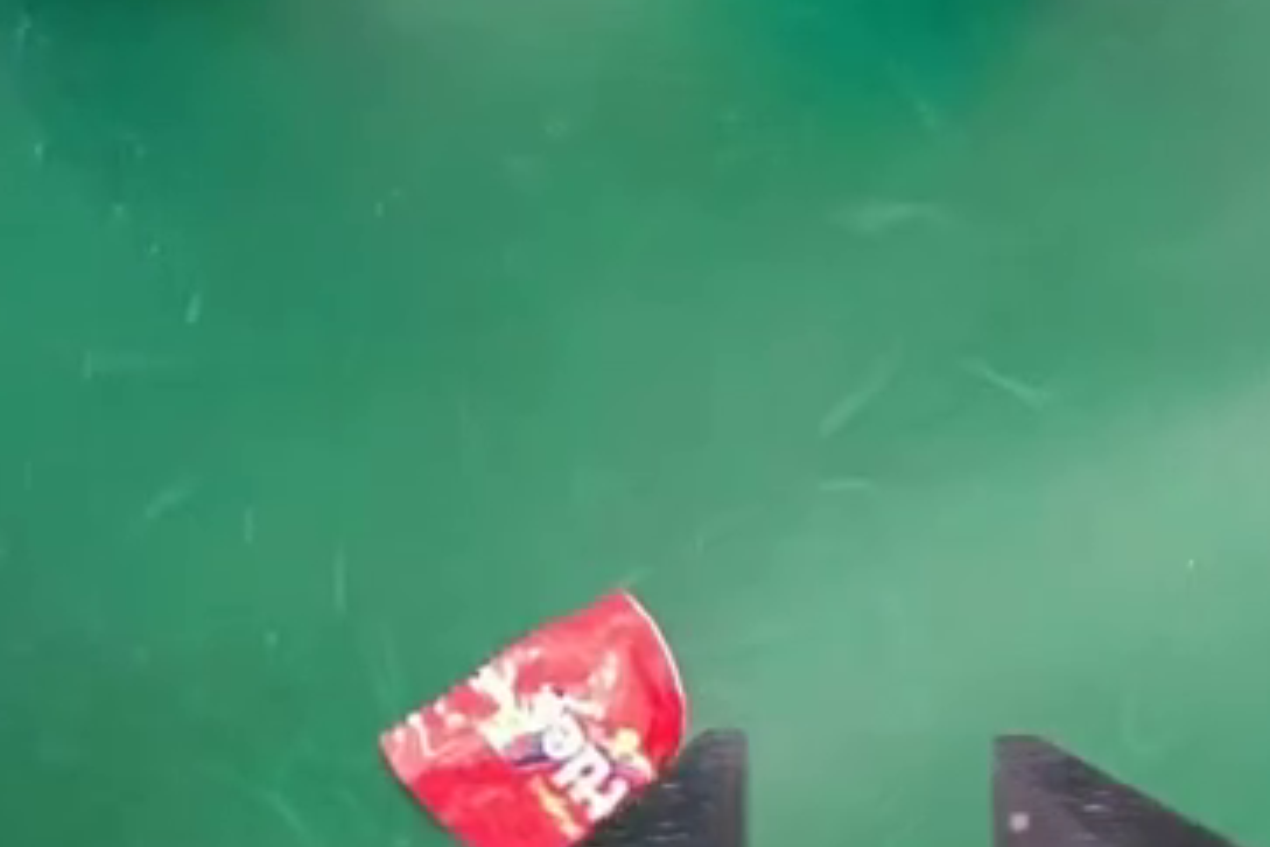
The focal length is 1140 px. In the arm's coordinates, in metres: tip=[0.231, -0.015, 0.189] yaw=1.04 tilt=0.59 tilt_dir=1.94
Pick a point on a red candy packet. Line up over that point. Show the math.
Red candy packet: at (547, 736)
Going straight down, the gripper lands at: (520, 733)
Offset right in the image ≈ 0.007 m
Offset up in the image ≈ 0.000 m
Image right, in the arm's axes = (cos(yaw), sin(yaw)) = (cos(1.04), sin(1.04)) = (0.506, 0.862)
Image up, in the arm's axes = (-sin(yaw), cos(yaw)) = (-0.862, 0.506)
Move = offset right × image right + offset up × image up = 0.007 × (0.506, 0.862) + 0.000 × (-0.862, 0.506) = (0.004, 0.006) m
Goal = tip + move = (0.231, -0.015) + (0.004, 0.006) = (0.235, -0.009) m
Distance to move = √(0.004² + 0.006²) = 0.007 m
Lined up to begin with (within 0.02 m)? 0.007 < 0.02, so yes
